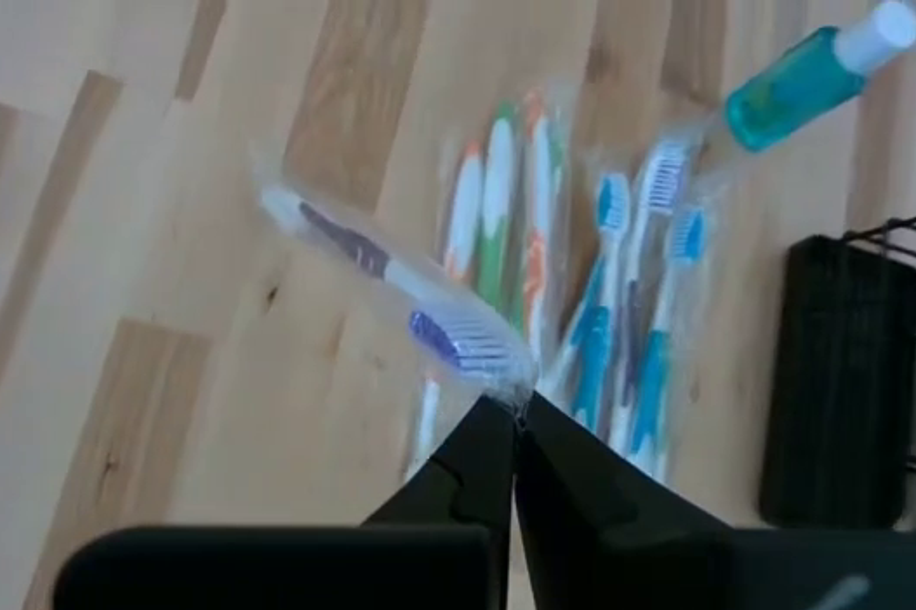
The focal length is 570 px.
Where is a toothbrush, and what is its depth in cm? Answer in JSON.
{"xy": [614, 190], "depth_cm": 26.6}
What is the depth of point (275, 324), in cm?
24.8
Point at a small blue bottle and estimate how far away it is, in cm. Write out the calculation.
Pixel: (814, 79)
Endpoints: (803, 40), (841, 103)
Size in the image = sqrt((841 - 803)**2 + (103 - 40)**2) = 74 px
Physical size ~ 3.5 cm
Depth = focal length * physical size / size in the image = 570 * 3.5 / 74 = 27.0 cm
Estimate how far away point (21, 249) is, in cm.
22.8
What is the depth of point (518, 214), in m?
0.279
